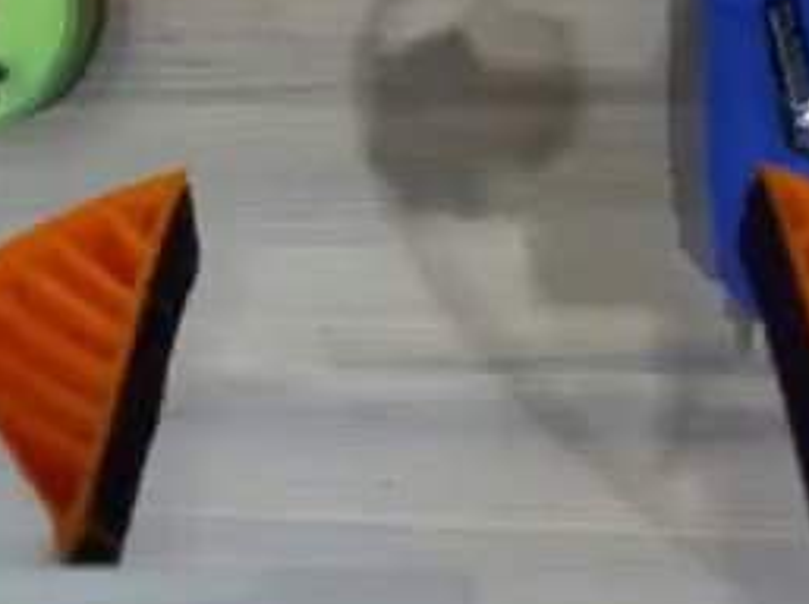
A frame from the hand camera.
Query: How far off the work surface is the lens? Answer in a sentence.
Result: The camera is at 363 mm.
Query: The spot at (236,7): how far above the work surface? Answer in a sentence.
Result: It's 0 mm up.
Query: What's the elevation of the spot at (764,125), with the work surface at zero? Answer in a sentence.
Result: It's 42 mm up.
